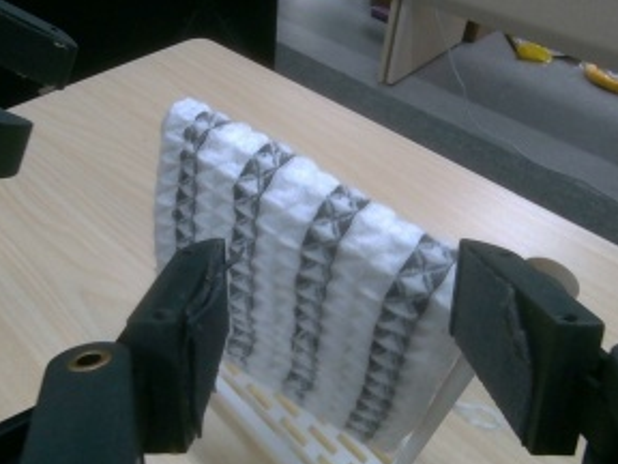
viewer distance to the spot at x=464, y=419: 12 inches
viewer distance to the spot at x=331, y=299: 7 inches
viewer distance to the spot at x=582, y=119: 70 inches
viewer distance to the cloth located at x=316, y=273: 7 inches
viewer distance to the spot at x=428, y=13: 70 inches
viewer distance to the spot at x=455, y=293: 4 inches
